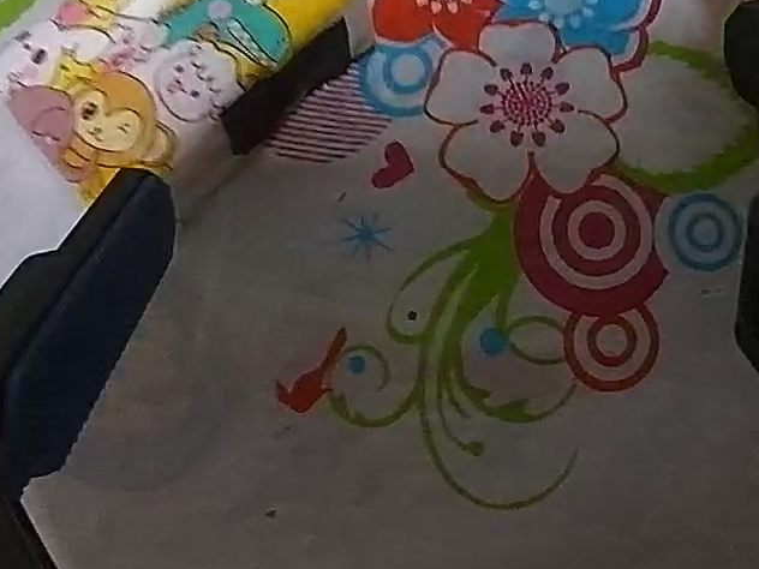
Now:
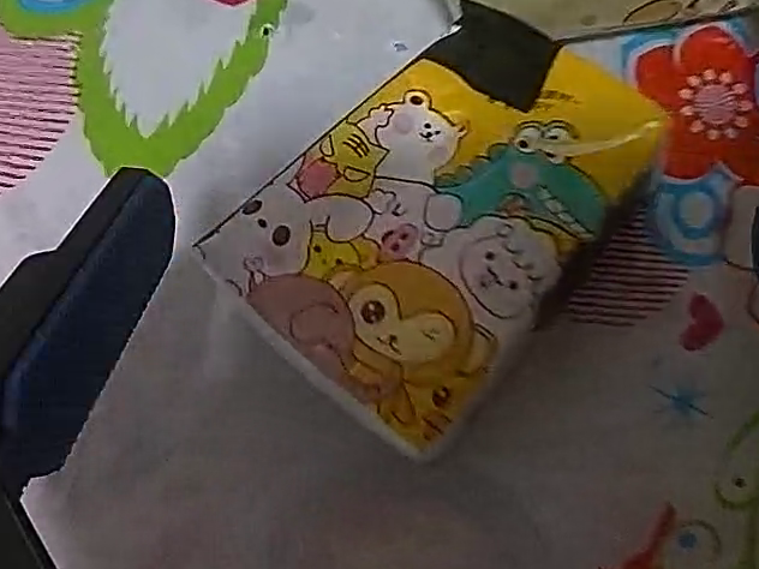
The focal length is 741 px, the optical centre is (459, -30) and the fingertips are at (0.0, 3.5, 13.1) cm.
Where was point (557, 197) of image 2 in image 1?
[245, 28]
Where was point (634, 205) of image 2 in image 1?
[346, 61]
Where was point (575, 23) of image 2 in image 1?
out of view
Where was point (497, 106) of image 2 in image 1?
out of view
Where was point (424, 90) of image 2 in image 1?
out of view
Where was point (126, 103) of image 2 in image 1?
out of view
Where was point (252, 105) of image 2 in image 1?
out of view
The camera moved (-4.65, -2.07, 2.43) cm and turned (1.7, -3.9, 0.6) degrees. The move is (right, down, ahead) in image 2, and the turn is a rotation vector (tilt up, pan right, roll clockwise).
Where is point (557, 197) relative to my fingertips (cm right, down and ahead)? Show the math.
In image 1: (245, 28)
Lens distortion: small
With the camera's turn undone = (245, 28) rotated by (-1.7, 3.9, -0.6) degrees = (299, 51)
Parallax in x = 299 - 557 = -258 px
Pixels from centre = 299 - 459 = -160 px
Depth = (focal length · move right - pixels from centre · move ahead) / parallax = (741 · (-4.65) - (-160) · 2.43) / (-258) = (-3445.65 - (-388.8)) / (-258) = -3056.85 / (-258) = 11.8 cm
Right of the camera ≈ 1.6 cm
Down from the camera ≈ 3.8 cm
From the fingertips = (right, down, depth) - fingertips = (1.6, 3.8, 11.8) - (0.0, 3.5, 13.1) = (1.6, 0.3, -1.3) cm
Between the fingers? yes
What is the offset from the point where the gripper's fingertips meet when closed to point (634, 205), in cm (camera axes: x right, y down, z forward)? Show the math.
In image 1: (346, 61)
Lens distortion: large, but it has little effect on this depth
With the camera's turn undone = (346, 61) rotated by (-1.7, 3.9, -0.6) degrees = (398, 84)
Parallax in x = 398 - 634 = -236 px
Pixels from centre = 398 - 459 = -61 px
Depth = (focal length · move right - pixels from centre · move ahead) / parallax = (741 · (-4.65) - (-61) · 2.43) / (-236) = (-3445.65 - (-148.23)) / (-236) = -3297.42 / (-236) = 14.0 cm
Right of the camera ≈ 3.5 cm
Down from the camera ≈ 4.7 cm
From the fingertips = (right, down, depth) - fingertips = (3.5, 4.7, 14.0) - (0.0, 3.5, 13.1) = (3.5, 1.2, 0.9) cm
Between the fingers? maybe
